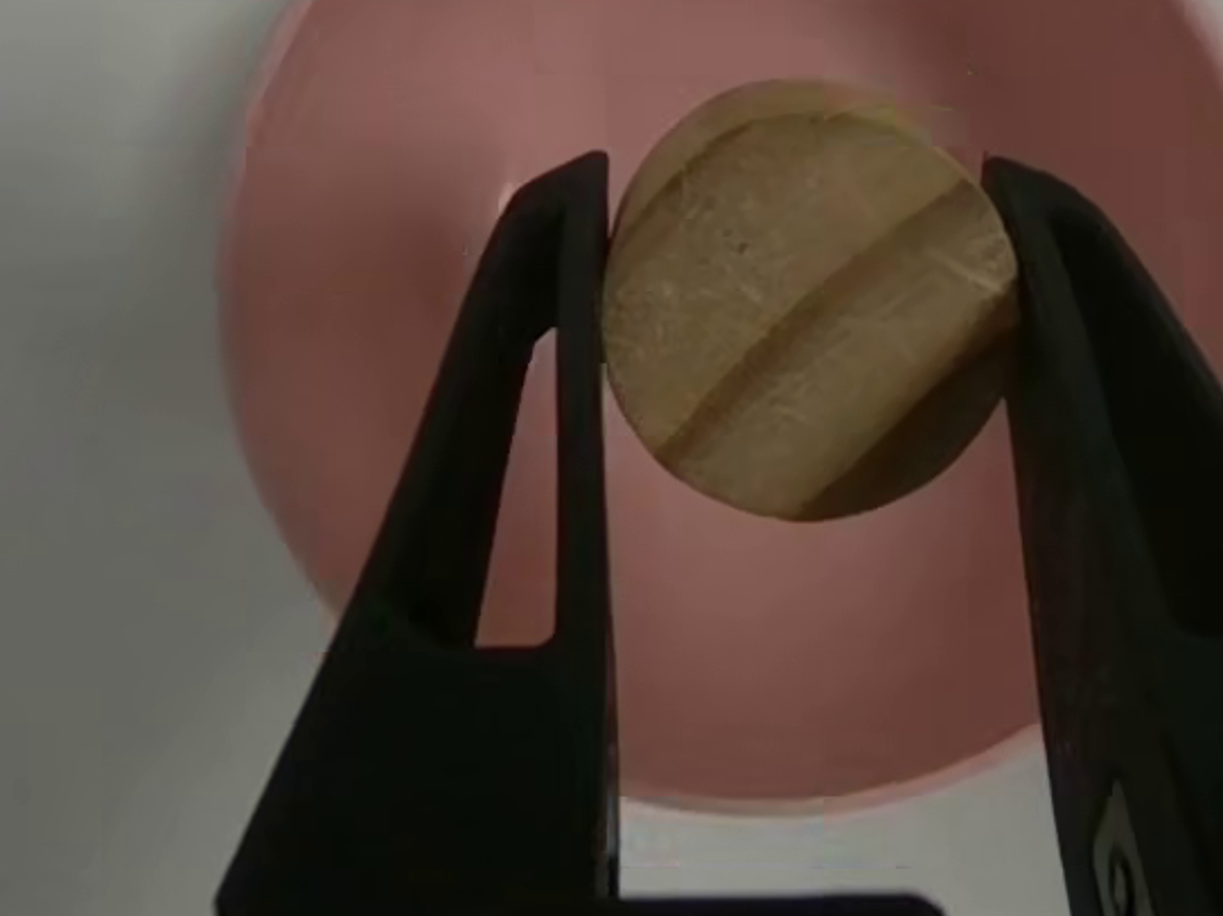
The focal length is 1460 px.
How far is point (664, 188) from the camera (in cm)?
10.3
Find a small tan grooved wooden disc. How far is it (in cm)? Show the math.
Position in the image: (815, 274)
Endpoints: (807, 82), (807, 517)
Apparent size = 517 - 82 = 435 px
Actual size: about 3.1 cm
Depth = focal length * actual size / apparent size = 1460 * 3.1 / 435 = 10.4 cm
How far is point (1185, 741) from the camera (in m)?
0.071
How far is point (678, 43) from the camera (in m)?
0.256
